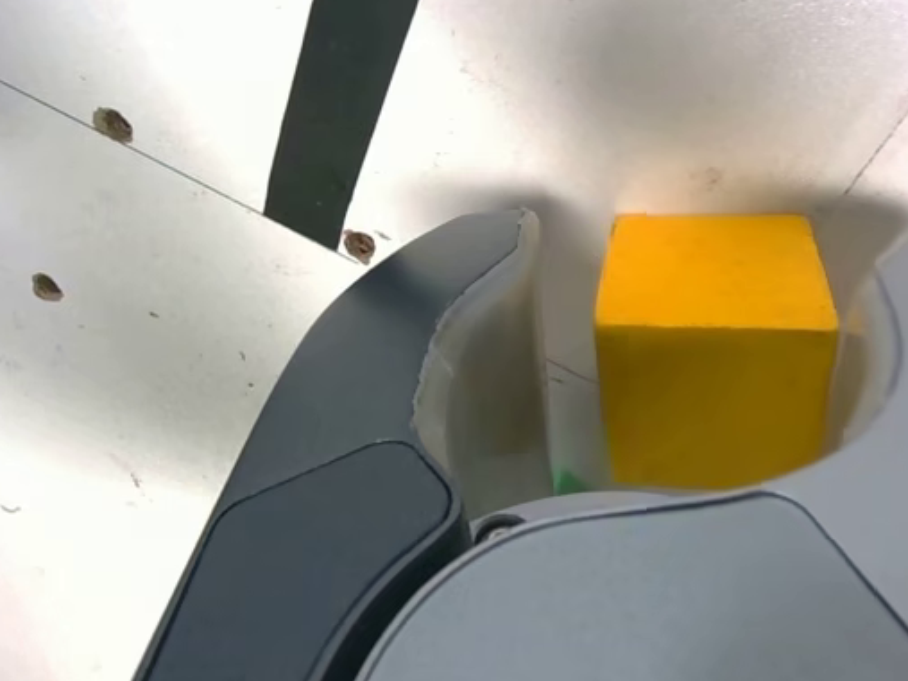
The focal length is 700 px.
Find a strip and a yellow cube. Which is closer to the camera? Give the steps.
Strip: pixel (362, 29), depth: about 14.1 cm
Yellow cube: pixel (713, 344), depth: about 11.6 cm
Comparison: 11.6 < 14.1
Answer: yellow cube
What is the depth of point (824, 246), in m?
0.146
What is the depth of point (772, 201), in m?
0.144
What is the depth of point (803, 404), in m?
0.118
